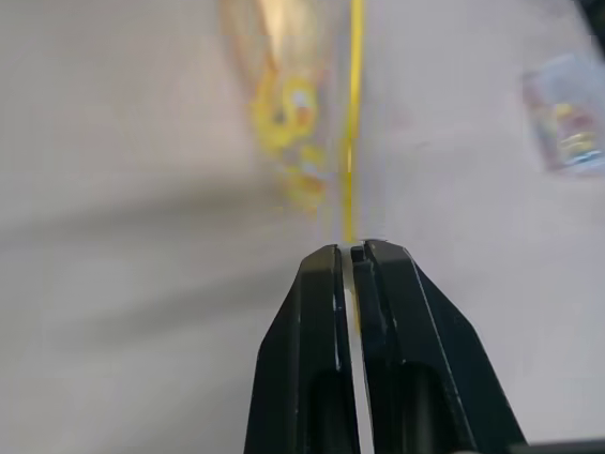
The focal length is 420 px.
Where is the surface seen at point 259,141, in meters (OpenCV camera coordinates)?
(-0.022, -0.044, 0.216)

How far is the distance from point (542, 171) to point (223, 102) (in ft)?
0.89

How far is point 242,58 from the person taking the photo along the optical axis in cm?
22.6

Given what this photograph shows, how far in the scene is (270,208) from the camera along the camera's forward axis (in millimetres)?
207

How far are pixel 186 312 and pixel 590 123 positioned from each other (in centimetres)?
40.2

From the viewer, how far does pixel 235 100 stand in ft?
0.71

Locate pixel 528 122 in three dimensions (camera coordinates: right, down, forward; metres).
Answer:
(0.195, -0.090, 0.352)

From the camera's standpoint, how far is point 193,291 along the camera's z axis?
17.5 cm

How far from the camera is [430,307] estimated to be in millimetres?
70

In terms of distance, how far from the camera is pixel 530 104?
1.173 feet

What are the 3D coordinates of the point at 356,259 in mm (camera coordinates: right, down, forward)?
(12, 7, 92)

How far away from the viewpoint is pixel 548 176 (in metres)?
0.34

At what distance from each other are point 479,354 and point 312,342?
0.03 m

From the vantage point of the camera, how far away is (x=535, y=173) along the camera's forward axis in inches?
13.08

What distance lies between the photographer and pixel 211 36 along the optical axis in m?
0.22
